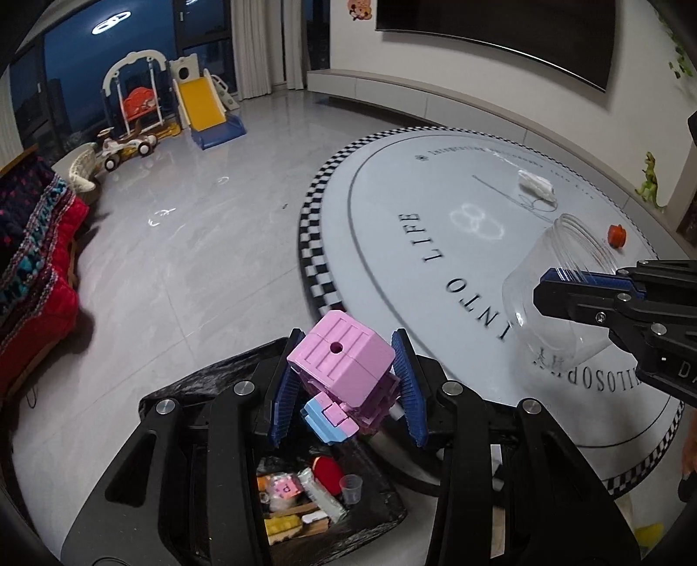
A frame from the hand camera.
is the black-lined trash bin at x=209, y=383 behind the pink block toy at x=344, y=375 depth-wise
yes
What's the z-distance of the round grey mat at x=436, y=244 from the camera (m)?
~0.280 m
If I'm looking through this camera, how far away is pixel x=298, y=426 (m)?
~0.443 m
